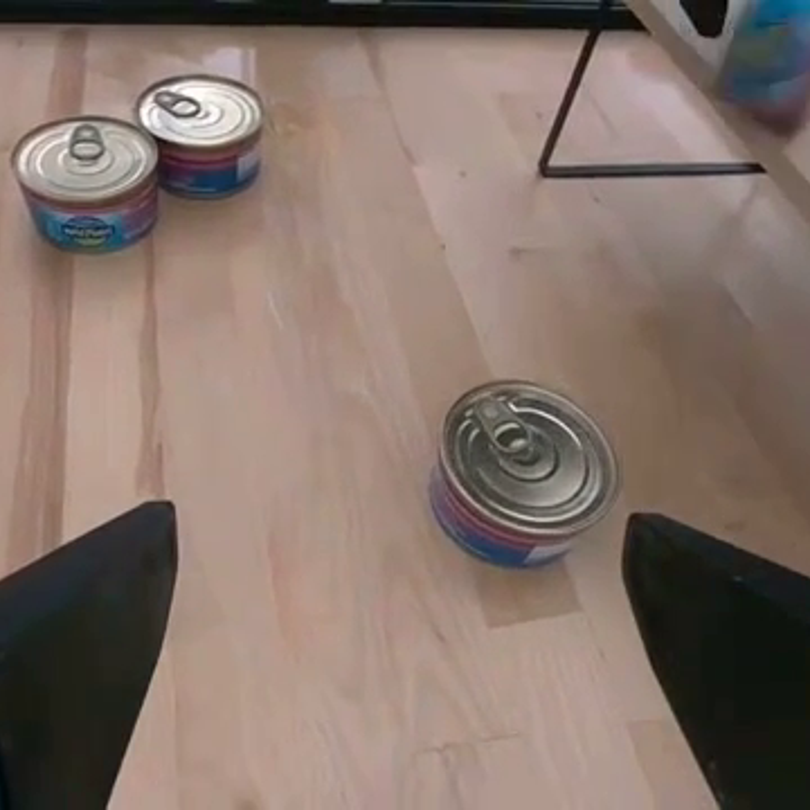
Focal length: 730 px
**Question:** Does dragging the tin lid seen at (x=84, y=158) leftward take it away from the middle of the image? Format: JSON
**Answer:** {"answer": "yes"}

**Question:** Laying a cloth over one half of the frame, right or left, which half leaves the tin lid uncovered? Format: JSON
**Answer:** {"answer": "right"}

